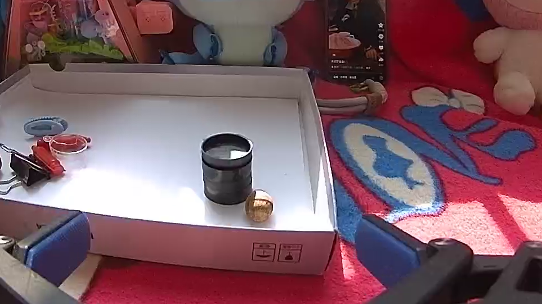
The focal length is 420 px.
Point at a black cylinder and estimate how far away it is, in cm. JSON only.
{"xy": [226, 167], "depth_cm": 26.6}
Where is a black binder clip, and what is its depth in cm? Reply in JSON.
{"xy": [25, 172], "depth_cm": 28.3}
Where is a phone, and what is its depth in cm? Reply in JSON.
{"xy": [358, 14], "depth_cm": 46.7}
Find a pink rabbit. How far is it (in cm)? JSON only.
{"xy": [541, 3], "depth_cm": 36.0}
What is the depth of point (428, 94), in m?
0.43
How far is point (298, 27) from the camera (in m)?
0.48
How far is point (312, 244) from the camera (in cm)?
21.1
